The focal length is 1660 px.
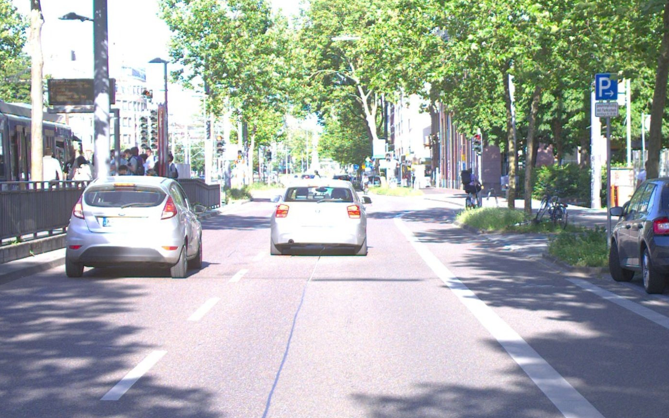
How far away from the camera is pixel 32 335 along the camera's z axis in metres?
15.3

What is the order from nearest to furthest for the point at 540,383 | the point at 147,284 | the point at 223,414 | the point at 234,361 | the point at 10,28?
the point at 223,414 < the point at 540,383 < the point at 234,361 < the point at 147,284 < the point at 10,28

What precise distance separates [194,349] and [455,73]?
3122 cm

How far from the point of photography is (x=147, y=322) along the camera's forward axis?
16748mm

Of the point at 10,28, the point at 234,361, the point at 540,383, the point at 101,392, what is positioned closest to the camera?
the point at 101,392

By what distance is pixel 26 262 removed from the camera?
81.4ft

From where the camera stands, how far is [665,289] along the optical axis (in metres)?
20.8

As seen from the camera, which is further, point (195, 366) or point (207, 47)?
point (207, 47)

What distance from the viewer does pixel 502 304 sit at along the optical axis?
1933 cm

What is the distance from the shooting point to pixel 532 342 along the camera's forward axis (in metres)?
15.0

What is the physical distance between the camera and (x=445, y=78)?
44.9 meters

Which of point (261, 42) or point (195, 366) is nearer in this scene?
point (195, 366)

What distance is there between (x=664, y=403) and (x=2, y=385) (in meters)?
4.66

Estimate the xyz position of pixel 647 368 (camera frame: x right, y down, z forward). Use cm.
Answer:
(252, 127, 1324)

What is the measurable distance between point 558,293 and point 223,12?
181ft

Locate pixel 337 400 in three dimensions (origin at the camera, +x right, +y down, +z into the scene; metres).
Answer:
(0.02, 1.28, 11.16)

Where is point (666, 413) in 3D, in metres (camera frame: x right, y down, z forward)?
(2.16, 1.32, 10.71)

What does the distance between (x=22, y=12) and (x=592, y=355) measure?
6168 centimetres

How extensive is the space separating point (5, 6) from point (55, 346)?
5978 cm

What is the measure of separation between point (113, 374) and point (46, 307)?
6089 millimetres

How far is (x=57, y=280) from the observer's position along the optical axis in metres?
22.7

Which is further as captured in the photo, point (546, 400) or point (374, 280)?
point (374, 280)

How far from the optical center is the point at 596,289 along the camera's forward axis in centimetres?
2211
